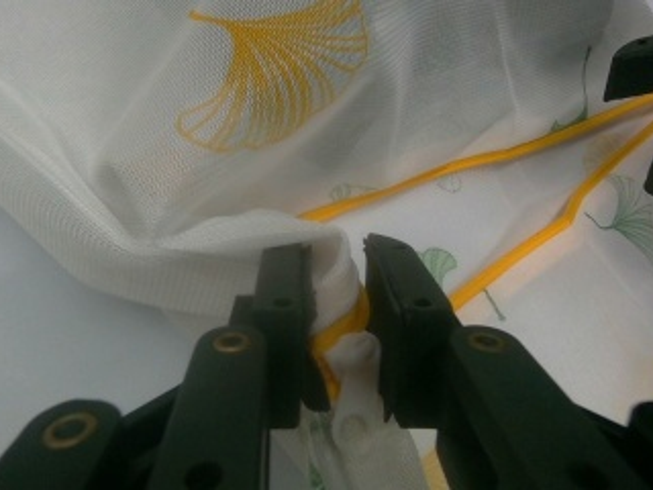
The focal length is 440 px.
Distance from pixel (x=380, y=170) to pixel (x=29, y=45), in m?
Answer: 0.121 m
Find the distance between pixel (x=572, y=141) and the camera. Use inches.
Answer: 9.2 in
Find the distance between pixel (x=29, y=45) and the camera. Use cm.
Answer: 11.9 cm
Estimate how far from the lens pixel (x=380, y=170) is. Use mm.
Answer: 172 mm
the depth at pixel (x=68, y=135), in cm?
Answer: 11.2 cm
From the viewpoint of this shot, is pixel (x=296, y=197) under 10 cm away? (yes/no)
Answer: no
